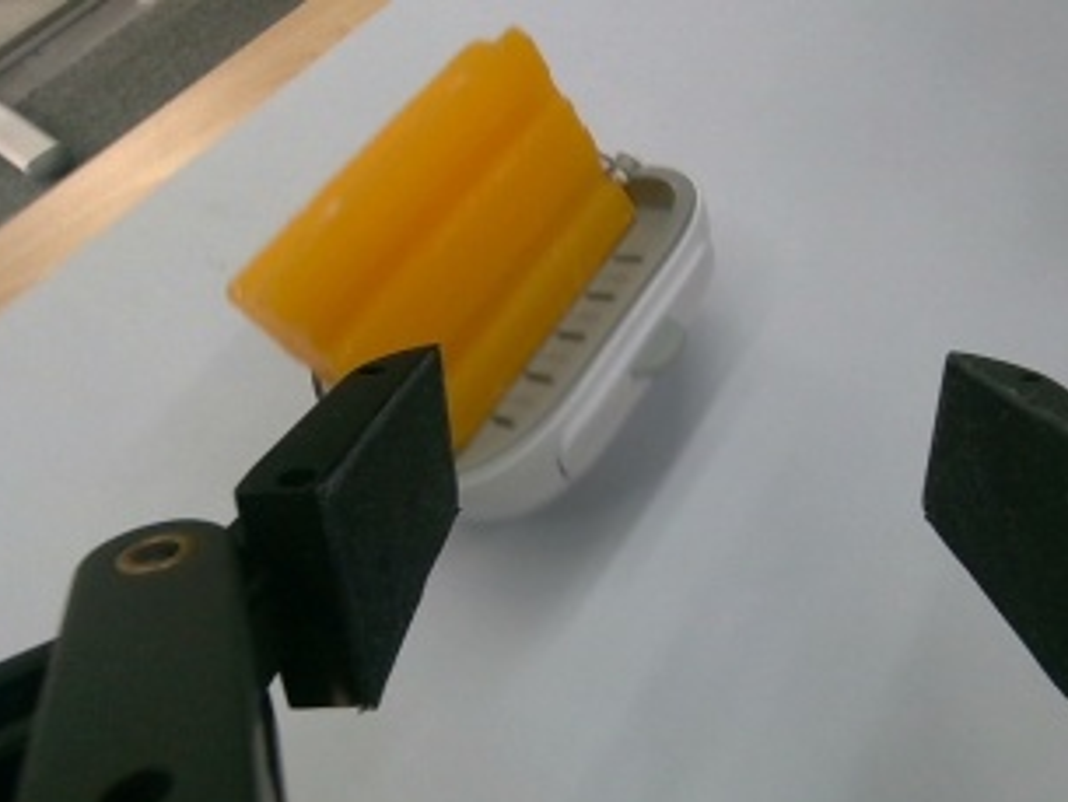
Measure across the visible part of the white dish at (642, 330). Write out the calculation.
Real size ≈ 11.4 cm
Opposite edges: (513, 513), (682, 175)
Size in the image = √((682 - 513)² + (513 - 175)²) = 378 px
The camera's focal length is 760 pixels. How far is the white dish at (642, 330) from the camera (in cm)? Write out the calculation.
Depth = focal length × real size / size in the image = 760 × 11.4 / 378 = 22.9 cm
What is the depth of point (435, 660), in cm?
22.8
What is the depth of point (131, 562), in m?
0.071
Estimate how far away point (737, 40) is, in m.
0.342
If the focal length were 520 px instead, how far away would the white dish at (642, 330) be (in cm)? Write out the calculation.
Depth = focal length × real size / size in the image = 520 × 11.4 / 378 = 15.7 cm
